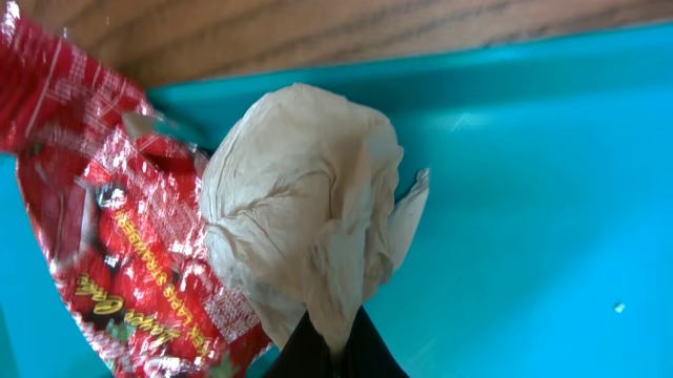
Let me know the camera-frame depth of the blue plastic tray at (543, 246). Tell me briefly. About 12.0 centimeters from the camera.
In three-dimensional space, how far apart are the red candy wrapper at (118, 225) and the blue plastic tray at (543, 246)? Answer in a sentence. My estimate is 14.8 centimeters.
